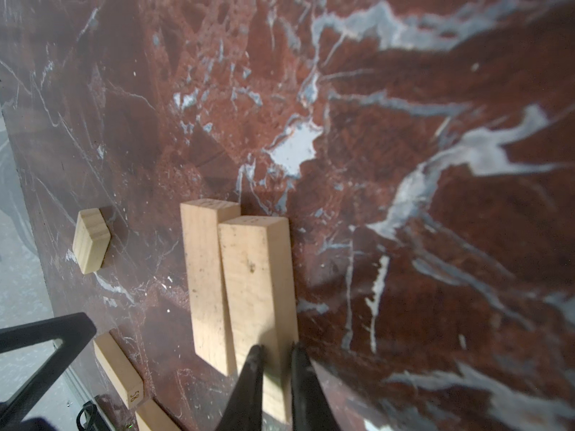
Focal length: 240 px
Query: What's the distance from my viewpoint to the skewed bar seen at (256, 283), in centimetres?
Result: about 9.0 centimetres
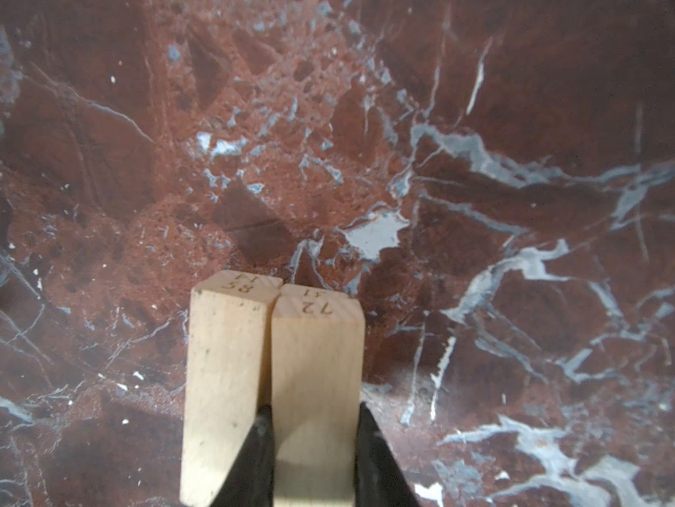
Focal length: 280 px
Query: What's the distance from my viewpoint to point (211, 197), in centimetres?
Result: about 10.6 centimetres
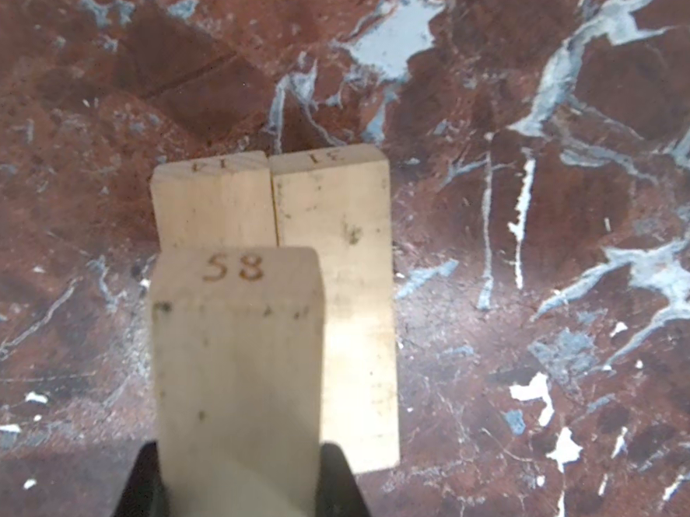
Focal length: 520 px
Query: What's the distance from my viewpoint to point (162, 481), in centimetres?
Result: about 8.2 centimetres
